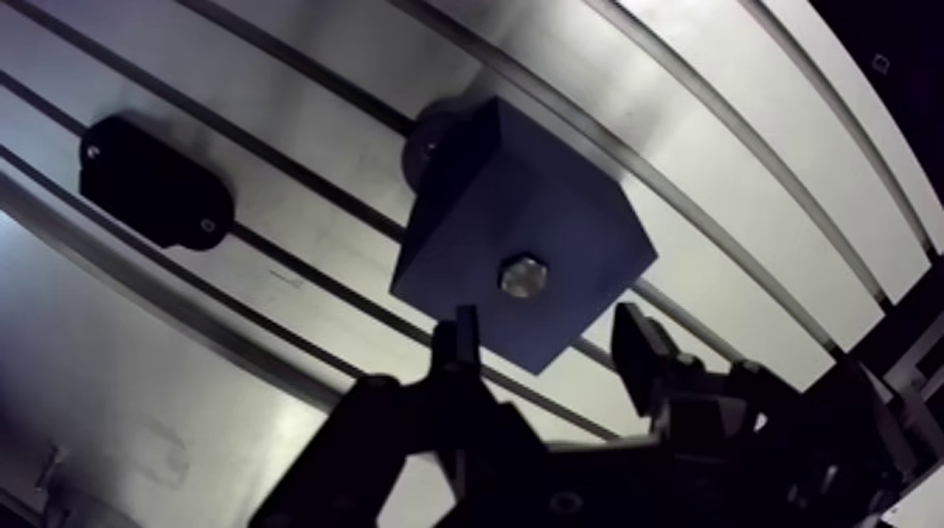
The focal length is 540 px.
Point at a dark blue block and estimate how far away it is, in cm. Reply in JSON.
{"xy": [516, 198], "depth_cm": 18.6}
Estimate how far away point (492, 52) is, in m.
0.23
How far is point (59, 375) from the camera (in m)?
0.34
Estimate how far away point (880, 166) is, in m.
0.24
